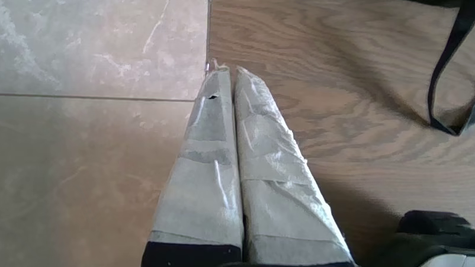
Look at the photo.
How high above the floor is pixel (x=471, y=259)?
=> Its height is 241 millimeters.
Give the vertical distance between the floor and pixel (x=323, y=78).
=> It's 0 millimeters up.
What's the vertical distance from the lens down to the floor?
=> It's 614 millimeters up.
